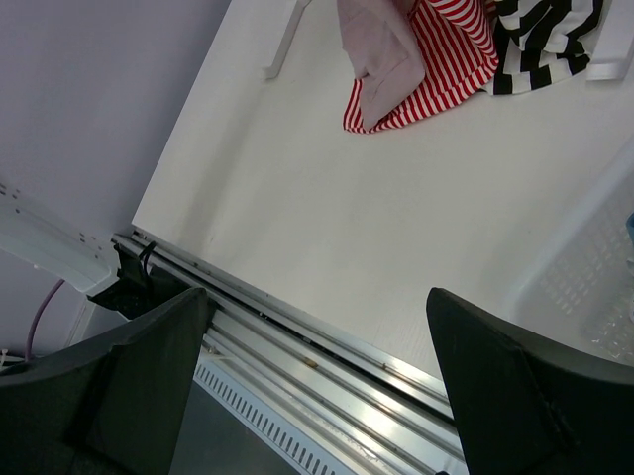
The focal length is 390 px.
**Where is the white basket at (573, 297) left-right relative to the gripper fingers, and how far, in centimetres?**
Right 23.0 centimetres.

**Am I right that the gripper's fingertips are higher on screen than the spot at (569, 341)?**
Yes.

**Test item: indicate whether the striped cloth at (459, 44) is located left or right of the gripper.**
Right.

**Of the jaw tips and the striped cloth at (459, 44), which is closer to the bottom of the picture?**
The jaw tips.

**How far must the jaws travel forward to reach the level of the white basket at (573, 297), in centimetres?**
Approx. 10.3 centimetres.

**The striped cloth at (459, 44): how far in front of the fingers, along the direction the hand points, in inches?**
Approx. 15.6 inches.

